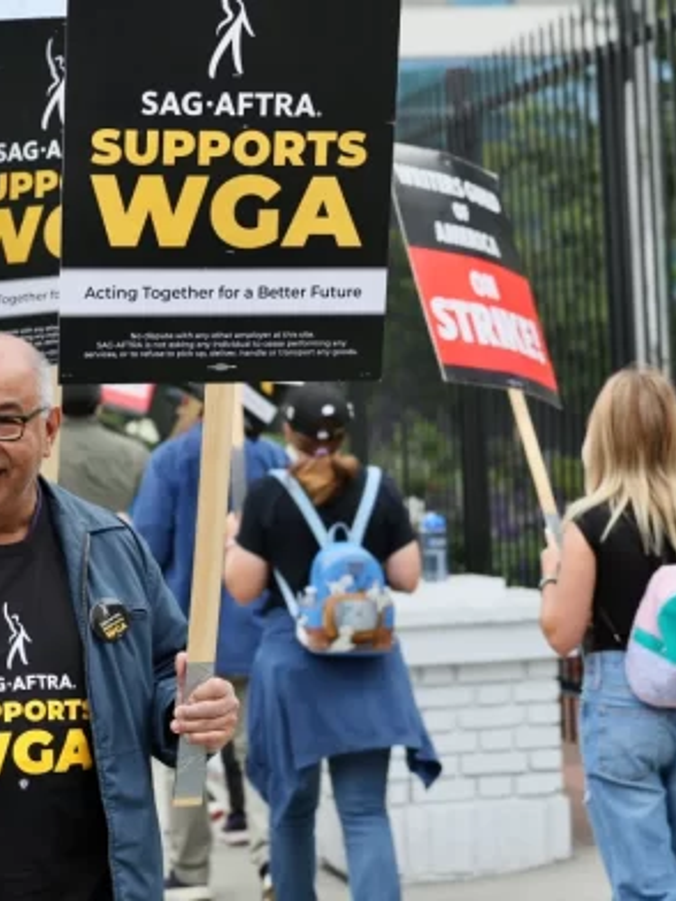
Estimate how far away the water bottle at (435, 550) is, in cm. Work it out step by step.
Edges: (432, 510), (435, 581)
True size ≈ 30.4 cm
Size in the image = √((435 - 432)² + (581 - 510)²) = 71 px
Focal length ≈ 2480 px
Distance from the camera = focal length × true size / size in the image = 2480 × 30.4 / 71 = 1061.9 cm
